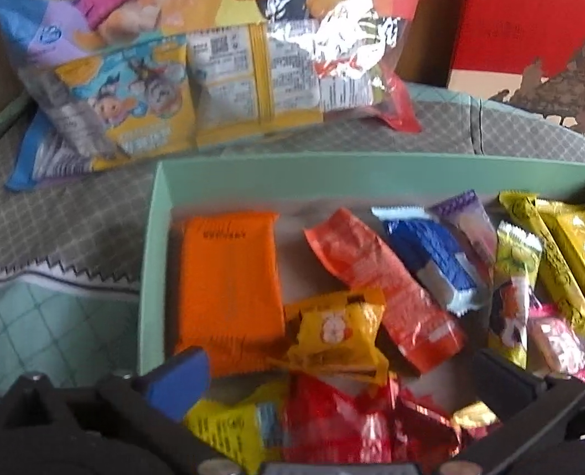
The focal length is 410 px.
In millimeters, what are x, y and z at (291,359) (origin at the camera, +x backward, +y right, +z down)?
(-200, -1, 60)

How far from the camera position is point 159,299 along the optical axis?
219 mm

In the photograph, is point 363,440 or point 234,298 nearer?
point 363,440

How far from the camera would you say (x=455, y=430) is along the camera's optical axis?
17.5 centimetres

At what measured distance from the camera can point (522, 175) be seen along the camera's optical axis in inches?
11.60

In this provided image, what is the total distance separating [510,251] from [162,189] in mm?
226

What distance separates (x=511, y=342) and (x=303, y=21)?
0.861 feet

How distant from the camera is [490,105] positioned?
389 mm

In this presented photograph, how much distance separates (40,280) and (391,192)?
0.25 m

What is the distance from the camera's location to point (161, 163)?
0.809ft

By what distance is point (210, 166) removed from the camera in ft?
0.83

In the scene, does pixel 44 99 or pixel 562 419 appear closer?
pixel 562 419

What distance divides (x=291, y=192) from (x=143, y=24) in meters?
0.16

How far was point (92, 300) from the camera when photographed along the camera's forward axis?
0.24m

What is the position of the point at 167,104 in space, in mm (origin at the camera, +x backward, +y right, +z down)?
(-293, -97, -101)

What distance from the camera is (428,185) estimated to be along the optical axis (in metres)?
0.29

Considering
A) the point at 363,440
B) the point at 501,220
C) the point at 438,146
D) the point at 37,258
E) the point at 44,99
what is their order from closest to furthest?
the point at 363,440 < the point at 37,258 < the point at 44,99 < the point at 501,220 < the point at 438,146

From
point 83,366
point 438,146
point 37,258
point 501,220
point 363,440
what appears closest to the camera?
point 363,440

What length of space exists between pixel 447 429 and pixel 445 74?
352 mm

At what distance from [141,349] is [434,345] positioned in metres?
0.17

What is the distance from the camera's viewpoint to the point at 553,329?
0.22 m

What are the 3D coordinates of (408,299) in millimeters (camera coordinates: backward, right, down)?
(-242, 70, 38)

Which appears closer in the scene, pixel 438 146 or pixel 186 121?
pixel 186 121
